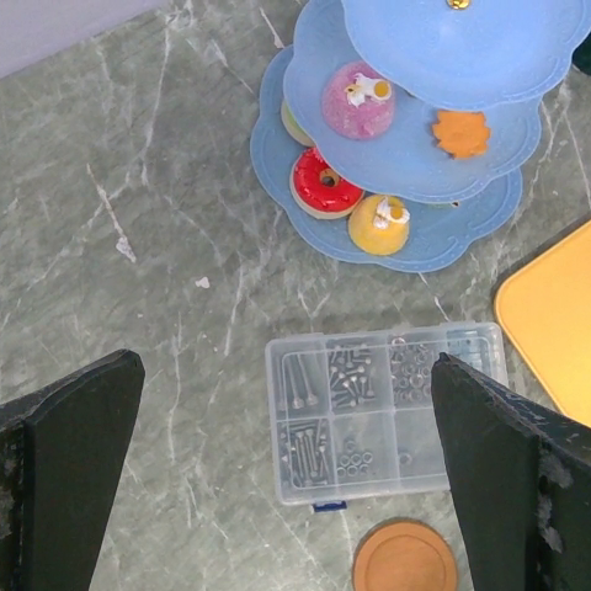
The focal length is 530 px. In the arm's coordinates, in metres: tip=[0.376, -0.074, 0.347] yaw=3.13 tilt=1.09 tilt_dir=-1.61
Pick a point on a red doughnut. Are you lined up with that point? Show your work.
Red doughnut: pixel (326, 196)
Spot straight below the gripper: (278, 391)
Gap right in the picture ~ 0.038 m
Gap up in the picture ~ 0.171 m
Picture right, in the arm's axes = (cos(yaw), sin(yaw)) = (cos(3.13), sin(3.13)) = (-1.000, 0.012)
Picture up, in the arm's axes = (-sin(yaw), cos(yaw)) = (-0.012, -1.000)
Move = gap right * picture right + gap up * picture up = 0.038 * (-1.000, 0.012) + 0.171 * (-0.012, -1.000) = (-0.040, -0.171) m
Target = tip + move = (0.376, -0.074) + (-0.040, -0.171) = (0.336, -0.245) m
Distance to move = sqrt((-0.040)**2 + (-0.171)**2) = 0.176 m
Lined up (within 0.02 m)? 0.176 >= 0.02, so no
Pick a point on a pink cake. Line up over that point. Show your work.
Pink cake: pixel (358, 92)
Spot straight below the gripper: (278, 391)
Gap right in the picture ~ 0.051 m
Gap up in the picture ~ 0.206 m
Picture right, in the arm's axes = (cos(yaw), sin(yaw)) = (cos(3.13), sin(3.13)) = (-1.000, 0.012)
Picture up, in the arm's axes = (-sin(yaw), cos(yaw)) = (-0.012, -1.000)
Move = gap right * picture right + gap up * picture up = 0.051 * (-1.000, 0.012) + 0.206 * (-0.012, -1.000) = (-0.053, -0.205) m
Target = tip + move = (0.376, -0.074) + (-0.053, -0.205) = (0.323, -0.279) m
Distance to move = sqrt((-0.053)**2 + (-0.205)**2) = 0.212 m
Lined up already (within 0.02 m)? 0.212 >= 0.02, so no
